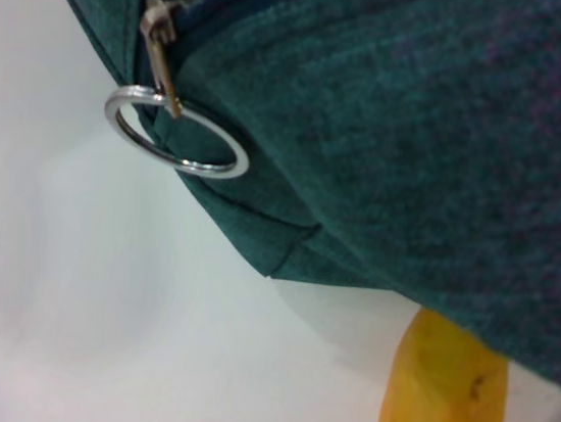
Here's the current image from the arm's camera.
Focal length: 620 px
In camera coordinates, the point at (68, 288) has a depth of two hundred twenty-nine millimetres.
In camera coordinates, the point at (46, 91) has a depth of two hundred forty-four millimetres.
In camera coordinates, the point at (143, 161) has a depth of two hundred thirty-six millimetres.
